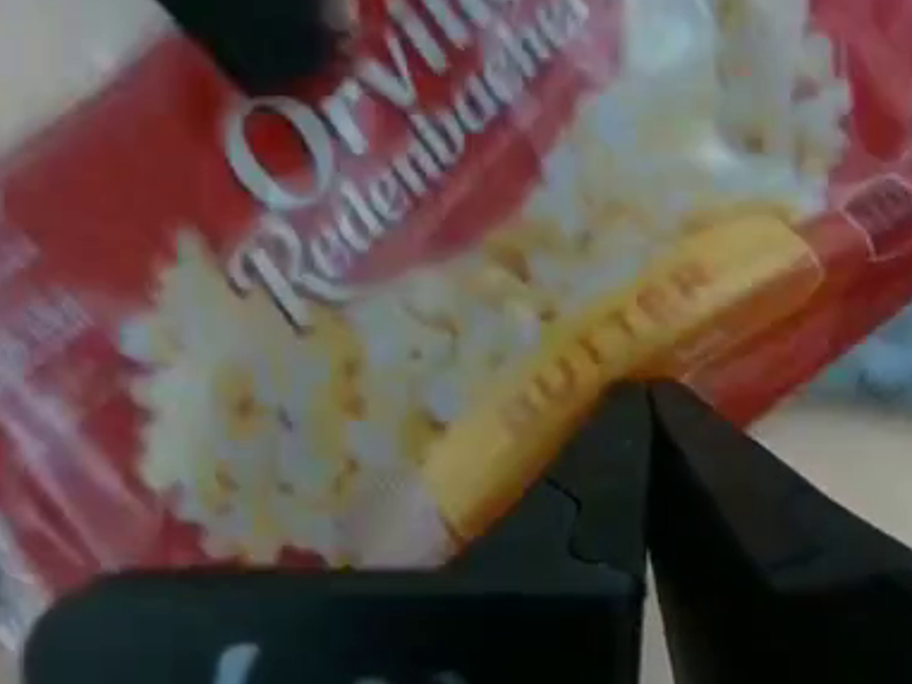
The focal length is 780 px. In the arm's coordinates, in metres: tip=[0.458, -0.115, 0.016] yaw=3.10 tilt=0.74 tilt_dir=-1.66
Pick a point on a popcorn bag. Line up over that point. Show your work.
Popcorn bag: pixel (513, 254)
Going straight down, the gripper lands at: (628, 436)
Error right in the picture ≈ -0.019 m
Error up in the picture ≈ 0.019 m
Picture right, in the arm's axes = (cos(yaw), sin(yaw)) = (cos(3.10), sin(3.10)) = (-0.999, 0.042)
Picture up, in the arm's axes = (-sin(yaw), cos(yaw)) = (-0.042, -0.999)
Move = error right * picture right + error up * picture up = -0.019 * (-0.999, 0.042) + 0.019 * (-0.042, -0.999) = (0.018, -0.020) m
Target = tip + move = (0.458, -0.115) + (0.018, -0.020) = (0.476, -0.135) m
Length of the move = sqrt(0.018^2 + (-0.020)^2) = 0.027 m
Lined up before moving (within 0.02 m)? 0.027 >= 0.02, so no
